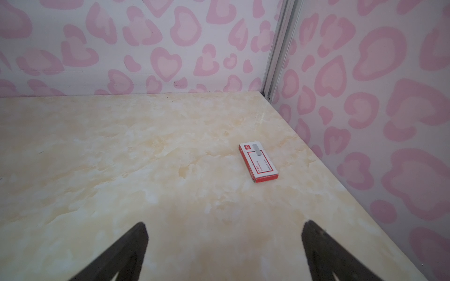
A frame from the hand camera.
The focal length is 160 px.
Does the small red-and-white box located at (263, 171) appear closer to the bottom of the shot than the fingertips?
no
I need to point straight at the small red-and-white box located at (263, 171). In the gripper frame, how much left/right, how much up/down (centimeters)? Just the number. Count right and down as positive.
5.9, 5.7
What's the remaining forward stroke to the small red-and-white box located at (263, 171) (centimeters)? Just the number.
13.3
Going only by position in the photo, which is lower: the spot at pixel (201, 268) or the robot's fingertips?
the spot at pixel (201, 268)
